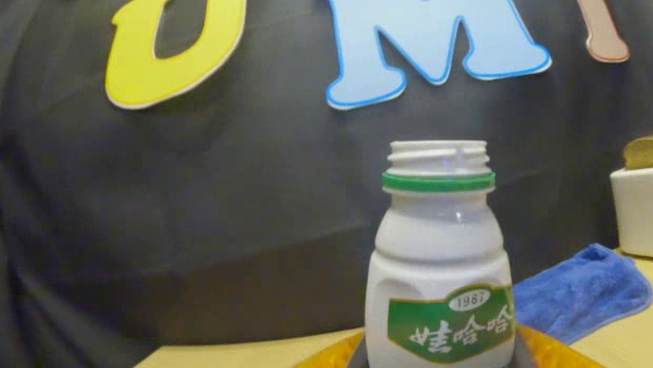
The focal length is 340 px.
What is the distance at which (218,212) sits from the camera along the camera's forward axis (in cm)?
51.6

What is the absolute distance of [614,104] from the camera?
0.455 m

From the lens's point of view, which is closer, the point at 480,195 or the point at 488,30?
the point at 480,195

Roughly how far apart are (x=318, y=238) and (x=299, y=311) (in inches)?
5.67

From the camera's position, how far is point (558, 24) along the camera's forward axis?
1.512 ft

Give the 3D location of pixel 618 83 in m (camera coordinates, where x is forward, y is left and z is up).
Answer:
(0.454, -0.547, 0.236)

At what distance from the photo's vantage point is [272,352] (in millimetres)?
496

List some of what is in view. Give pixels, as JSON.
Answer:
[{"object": "water bottle", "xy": [442, 304]}]

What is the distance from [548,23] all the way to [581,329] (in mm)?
585

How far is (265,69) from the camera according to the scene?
0.505m

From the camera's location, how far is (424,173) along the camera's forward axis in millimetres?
94

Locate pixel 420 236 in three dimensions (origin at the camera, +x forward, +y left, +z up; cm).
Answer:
(9.3, -2.6, -1.7)

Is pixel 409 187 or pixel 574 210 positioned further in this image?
pixel 574 210

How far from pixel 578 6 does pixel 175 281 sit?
3.171ft

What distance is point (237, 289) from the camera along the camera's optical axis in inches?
20.59

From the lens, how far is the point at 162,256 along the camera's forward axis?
0.531 meters

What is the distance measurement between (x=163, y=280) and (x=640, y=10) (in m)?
1.215
